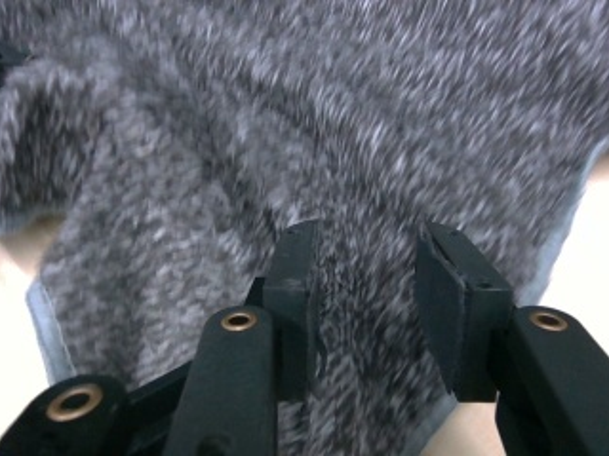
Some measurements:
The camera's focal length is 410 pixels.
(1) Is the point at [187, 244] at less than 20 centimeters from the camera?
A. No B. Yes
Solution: B
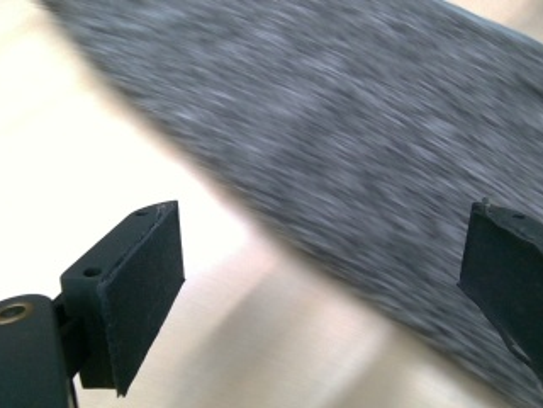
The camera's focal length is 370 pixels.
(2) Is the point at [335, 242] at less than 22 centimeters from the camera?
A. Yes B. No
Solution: A
